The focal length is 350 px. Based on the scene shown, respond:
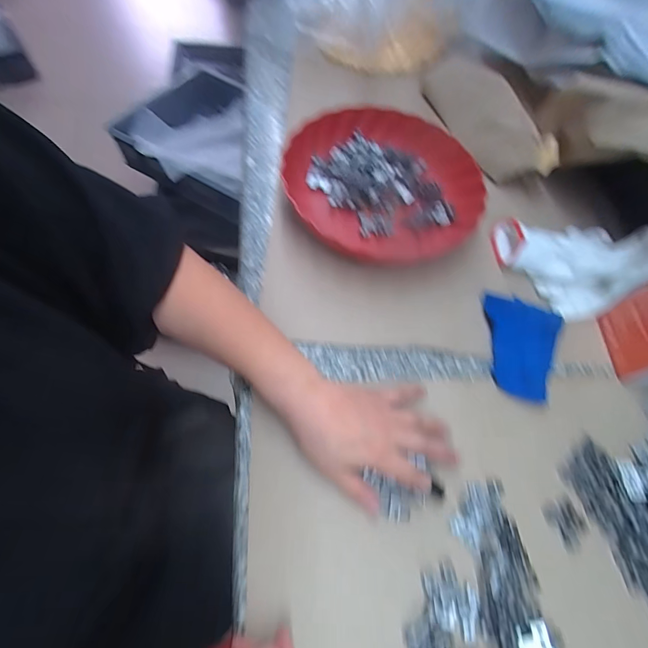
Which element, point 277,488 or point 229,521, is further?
point 229,521

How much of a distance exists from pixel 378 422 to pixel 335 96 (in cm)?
69.7

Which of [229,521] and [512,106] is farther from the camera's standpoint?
[512,106]

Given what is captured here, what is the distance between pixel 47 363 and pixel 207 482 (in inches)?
9.50

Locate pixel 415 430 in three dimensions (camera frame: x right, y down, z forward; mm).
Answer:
(81, 94, 304)

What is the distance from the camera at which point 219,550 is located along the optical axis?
34.5 cm

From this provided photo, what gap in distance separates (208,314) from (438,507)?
0.266 m

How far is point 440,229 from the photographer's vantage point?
0.444 meters

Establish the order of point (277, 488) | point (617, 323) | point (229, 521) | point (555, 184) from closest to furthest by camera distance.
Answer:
point (277, 488) → point (229, 521) → point (617, 323) → point (555, 184)

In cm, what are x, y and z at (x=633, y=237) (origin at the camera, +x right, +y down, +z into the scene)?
(37.4, -10.4, 42.3)

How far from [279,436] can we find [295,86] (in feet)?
2.315

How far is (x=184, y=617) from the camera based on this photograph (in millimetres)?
297

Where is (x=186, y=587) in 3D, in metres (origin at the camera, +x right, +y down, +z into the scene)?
(-0.126, 0.241, 0.312)

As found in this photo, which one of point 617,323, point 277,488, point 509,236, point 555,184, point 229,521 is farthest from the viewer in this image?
point 555,184

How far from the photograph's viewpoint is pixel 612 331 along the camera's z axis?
40.8cm

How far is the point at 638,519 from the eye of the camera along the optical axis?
12.50 inches

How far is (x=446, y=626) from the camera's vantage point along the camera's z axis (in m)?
0.264

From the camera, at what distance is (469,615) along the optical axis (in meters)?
0.268

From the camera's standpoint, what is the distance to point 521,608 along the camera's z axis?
268mm

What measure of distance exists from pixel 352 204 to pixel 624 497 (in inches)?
16.48

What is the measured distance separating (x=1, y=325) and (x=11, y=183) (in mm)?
77

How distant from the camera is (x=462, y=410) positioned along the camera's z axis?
14.15 inches

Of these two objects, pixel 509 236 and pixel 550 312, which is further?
pixel 509 236
